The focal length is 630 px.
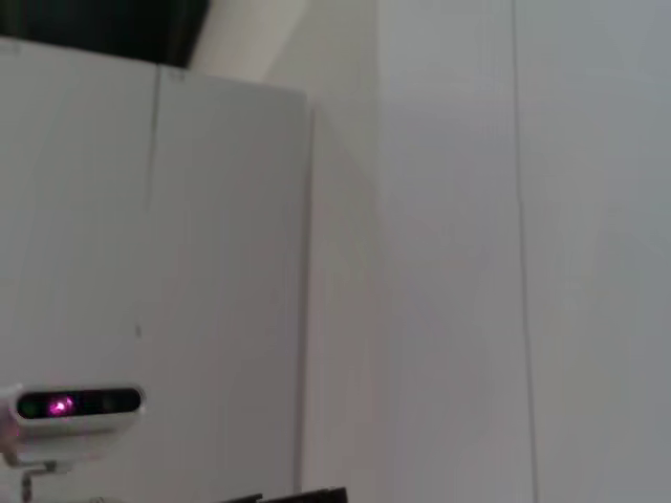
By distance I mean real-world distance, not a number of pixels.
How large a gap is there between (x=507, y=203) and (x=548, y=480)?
0.331 meters

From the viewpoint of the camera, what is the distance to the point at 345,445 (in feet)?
4.014

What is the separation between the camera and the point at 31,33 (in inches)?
165.08

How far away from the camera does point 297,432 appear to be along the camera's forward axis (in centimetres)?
147.4

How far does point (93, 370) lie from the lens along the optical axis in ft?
4.544

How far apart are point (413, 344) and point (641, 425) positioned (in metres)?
0.429

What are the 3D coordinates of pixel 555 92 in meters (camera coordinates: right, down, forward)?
(0.248, -0.189, 0.747)

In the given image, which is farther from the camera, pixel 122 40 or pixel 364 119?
pixel 122 40

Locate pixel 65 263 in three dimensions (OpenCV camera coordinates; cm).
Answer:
(-60.8, 2.0, 140.4)

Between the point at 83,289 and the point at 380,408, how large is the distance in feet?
2.400

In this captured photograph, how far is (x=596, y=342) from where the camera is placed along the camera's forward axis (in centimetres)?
66.5

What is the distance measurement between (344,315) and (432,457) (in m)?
0.422

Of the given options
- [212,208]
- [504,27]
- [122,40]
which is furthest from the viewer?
[122,40]

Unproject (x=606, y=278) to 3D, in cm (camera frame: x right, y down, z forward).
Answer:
(27.2, 2.5, 65.9)

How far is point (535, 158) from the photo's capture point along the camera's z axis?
0.770 meters

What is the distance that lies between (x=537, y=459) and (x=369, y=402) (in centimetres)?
44.5

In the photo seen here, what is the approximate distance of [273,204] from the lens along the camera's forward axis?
1560 millimetres

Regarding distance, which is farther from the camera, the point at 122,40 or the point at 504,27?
the point at 122,40

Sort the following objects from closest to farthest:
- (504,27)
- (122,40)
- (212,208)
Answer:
(504,27) < (212,208) < (122,40)

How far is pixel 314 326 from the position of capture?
1460 mm

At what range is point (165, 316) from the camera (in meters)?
1.446

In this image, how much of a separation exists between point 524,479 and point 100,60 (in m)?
1.304

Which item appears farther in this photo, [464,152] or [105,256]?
[105,256]
